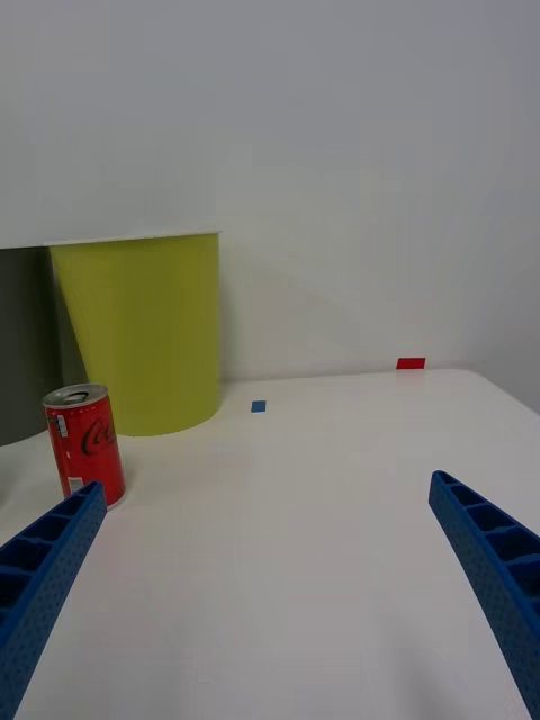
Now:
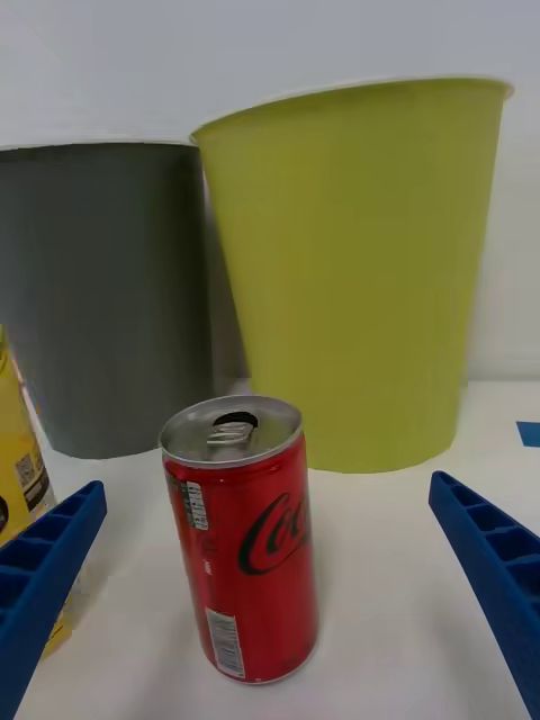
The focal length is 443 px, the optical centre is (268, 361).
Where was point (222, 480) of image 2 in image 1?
[72, 414]
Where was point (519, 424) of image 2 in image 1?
[253, 402]
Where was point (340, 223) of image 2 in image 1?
[131, 299]
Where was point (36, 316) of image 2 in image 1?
out of view
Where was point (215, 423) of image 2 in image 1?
[69, 396]
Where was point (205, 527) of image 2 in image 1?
[66, 435]
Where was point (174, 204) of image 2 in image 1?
[34, 281]
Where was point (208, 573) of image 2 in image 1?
[68, 457]
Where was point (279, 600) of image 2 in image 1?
[101, 468]
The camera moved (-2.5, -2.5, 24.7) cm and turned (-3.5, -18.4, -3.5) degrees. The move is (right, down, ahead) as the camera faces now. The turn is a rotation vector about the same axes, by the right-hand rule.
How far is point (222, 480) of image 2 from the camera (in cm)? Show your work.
Same point in image 1: (72, 414)
Lens distortion: small
With the camera's turn undone = (72, 414) rotated by (3.5, 18.4, 3.5) degrees = (224, 376)
Disparity in y = 376 - 480 = -104 px
Pixels from centre = 376 - 361 = 15 px
Depth = (focal length * move down - pixels from centre * move ahead) / disparity = (443 * (-2.5) - 15 * 24.7) / (-104) = (-1107.5 - 370.5) / (-104) = -1478 / (-104) = 14.2 cm
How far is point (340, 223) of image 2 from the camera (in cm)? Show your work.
Same point in image 1: (131, 299)
Lens distortion: small
With the camera's turn undone = (131, 299) rotated by (3.5, 18.4, 3.5) degrees = (281, 271)
Disparity in x = 281 - 340 = -59 px
Pixels from centre = 281 - 268 = 13 px
Depth = (focal length * move right - pixels from centre * move ahead) / disparity = (443 * (-2.5) - 13 * 24.7) / (-59) = (-1107.5 - 321.1) / (-59) = -1428.6 / (-59) = 24.2 cm
